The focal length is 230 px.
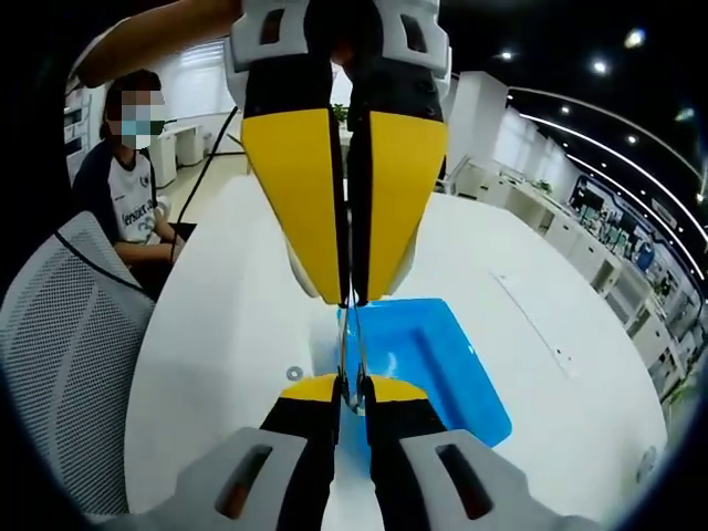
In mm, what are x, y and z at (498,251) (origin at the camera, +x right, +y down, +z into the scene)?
(359, -48, 515)

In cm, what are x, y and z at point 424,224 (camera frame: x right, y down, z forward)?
(16.2, -11.2, 53.8)

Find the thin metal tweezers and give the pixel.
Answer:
(353, 337)

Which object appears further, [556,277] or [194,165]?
[194,165]

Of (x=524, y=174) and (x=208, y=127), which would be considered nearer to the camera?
(x=208, y=127)

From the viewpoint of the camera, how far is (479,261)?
1.473 ft

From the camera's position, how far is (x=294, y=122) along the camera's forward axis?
4.4 centimetres

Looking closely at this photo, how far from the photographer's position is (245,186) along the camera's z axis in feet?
1.781

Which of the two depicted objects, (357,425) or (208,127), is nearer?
(357,425)

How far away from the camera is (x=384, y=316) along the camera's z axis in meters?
0.237

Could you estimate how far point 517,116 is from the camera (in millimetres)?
3240

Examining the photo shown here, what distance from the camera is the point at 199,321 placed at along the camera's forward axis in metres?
0.217

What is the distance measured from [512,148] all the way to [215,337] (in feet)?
18.518

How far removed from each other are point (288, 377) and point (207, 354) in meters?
0.088

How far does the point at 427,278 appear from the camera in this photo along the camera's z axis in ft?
1.204

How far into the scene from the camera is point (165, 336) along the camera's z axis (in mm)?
186

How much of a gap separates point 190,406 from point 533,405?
38.0cm

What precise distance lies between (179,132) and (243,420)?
3955 mm
